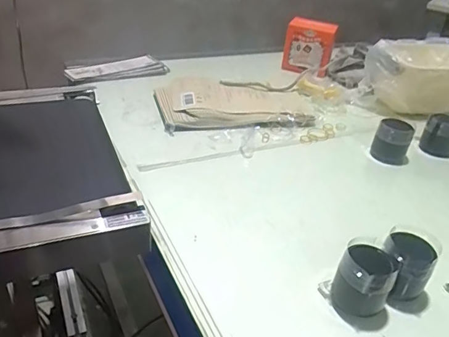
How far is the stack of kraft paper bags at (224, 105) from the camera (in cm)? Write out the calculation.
Endpoints: (156, 105), (305, 100)
Real span ~ 32.6 cm
Apparent span = sqrt((305 - 156)**2 + (105 - 100)**2) = 149 px
Focal length ~ 450 px
Depth = focal length * real span / apparent span = 450 * 32.6 / 149 = 98.5 cm
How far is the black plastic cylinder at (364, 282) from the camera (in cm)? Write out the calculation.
Endpoints: (378, 245), (348, 315)
Real span ~ 9.5 cm
Apparent span = sqrt((378 - 348)**2 + (315 - 245)**2) = 76 px
Depth = focal length * real span / apparent span = 450 * 9.5 / 76 = 56.2 cm
